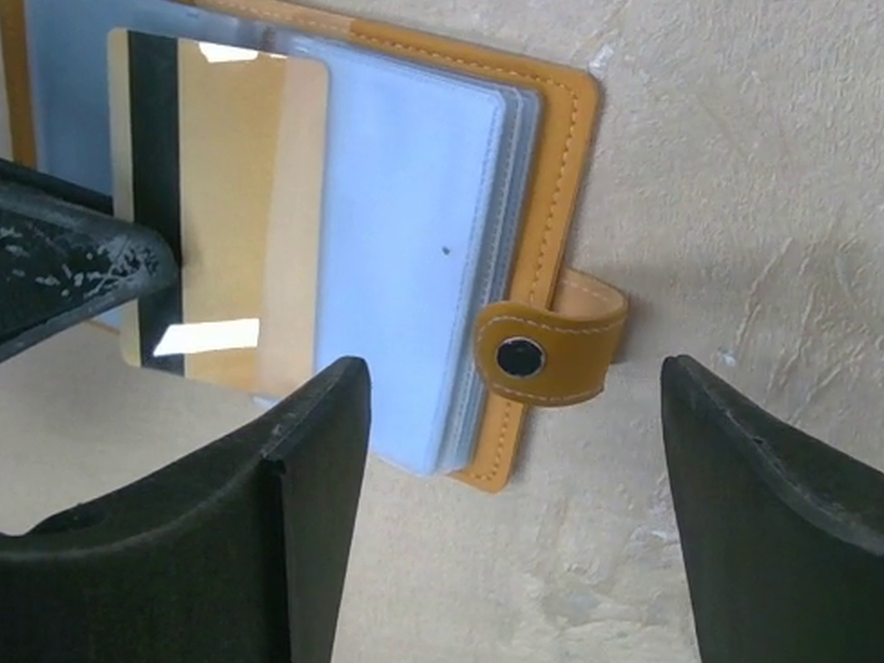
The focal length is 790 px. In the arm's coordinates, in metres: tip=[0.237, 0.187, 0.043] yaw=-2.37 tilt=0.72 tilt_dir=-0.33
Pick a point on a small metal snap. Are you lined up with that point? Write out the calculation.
Small metal snap: pixel (520, 355)
Going straight down, the gripper lands at: (548, 341)
Gap right in the picture ≈ -0.006 m
Gap up in the picture ≈ -0.004 m
Picture right, in the arm's axes = (cos(yaw), sin(yaw)) = (cos(-2.37), sin(-2.37)) = (-0.717, -0.697)
Picture up, in the arm's axes = (-sin(yaw), cos(yaw)) = (0.697, -0.717)
Move = gap right × picture right + gap up × picture up = -0.006 × (-0.717, -0.697) + (-0.004) × (0.697, -0.717) = (0.002, 0.007) m
Target = tip + move = (0.237, 0.187) + (0.002, 0.007) = (0.239, 0.194) m
Distance to move = √(0.002² + 0.007²) = 0.007 m
Lined up (within 0.02 m)? 0.007 < 0.02, so yes
